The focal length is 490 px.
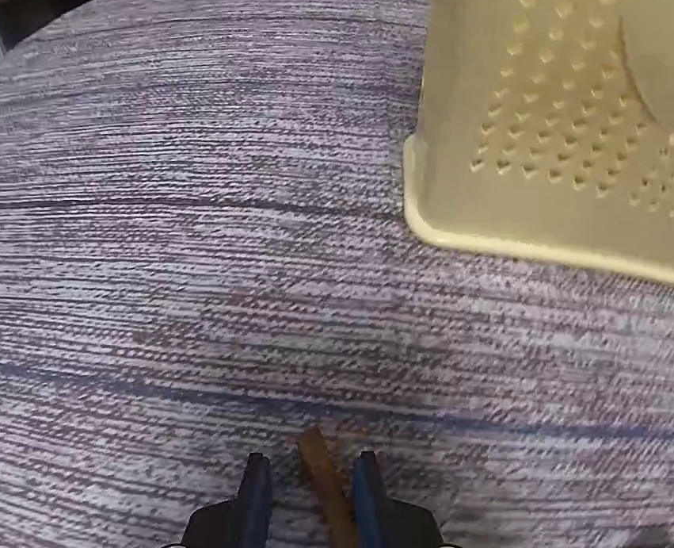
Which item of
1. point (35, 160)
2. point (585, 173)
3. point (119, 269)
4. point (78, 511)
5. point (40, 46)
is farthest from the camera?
point (40, 46)

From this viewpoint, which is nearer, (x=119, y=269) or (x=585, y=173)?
(x=585, y=173)

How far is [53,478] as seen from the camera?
0.377 feet

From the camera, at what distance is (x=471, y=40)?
0.346 ft

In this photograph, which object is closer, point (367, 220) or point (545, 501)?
point (545, 501)

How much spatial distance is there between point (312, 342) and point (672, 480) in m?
0.127

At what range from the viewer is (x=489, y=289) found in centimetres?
15.8

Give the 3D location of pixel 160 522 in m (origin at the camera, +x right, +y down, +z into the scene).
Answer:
(-0.047, 0.065, 0.111)

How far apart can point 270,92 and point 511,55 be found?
0.140 m

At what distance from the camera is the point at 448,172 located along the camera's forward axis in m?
0.144

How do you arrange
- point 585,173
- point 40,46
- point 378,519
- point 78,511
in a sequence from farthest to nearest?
point 40,46 → point 585,173 → point 78,511 → point 378,519

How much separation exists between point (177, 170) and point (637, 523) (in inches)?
8.20

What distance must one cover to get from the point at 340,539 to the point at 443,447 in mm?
39

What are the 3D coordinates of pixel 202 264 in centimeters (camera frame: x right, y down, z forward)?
(-4.5, -0.4, 16.1)

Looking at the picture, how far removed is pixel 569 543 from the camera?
0.362 ft

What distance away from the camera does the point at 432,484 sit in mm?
121

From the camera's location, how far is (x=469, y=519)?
0.115m

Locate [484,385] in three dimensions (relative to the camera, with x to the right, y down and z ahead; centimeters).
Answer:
(4.4, 3.2, 13.8)

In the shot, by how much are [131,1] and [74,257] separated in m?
0.253

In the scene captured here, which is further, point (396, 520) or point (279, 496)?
point (279, 496)

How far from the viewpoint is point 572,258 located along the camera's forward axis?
16.4 centimetres

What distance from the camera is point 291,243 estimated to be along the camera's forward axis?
167mm

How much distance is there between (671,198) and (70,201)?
8.84 inches
